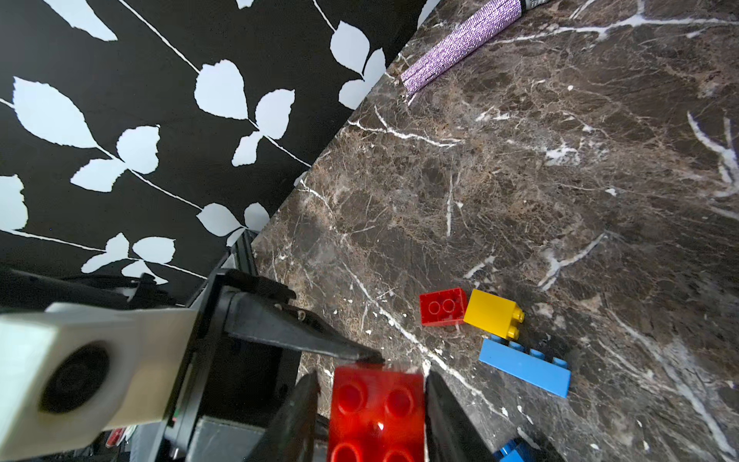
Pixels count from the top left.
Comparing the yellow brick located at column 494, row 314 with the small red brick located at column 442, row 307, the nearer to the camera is the yellow brick.
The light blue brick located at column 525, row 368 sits 21.1 centimeters from the camera.
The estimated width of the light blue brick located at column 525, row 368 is 2.4 centimeters.
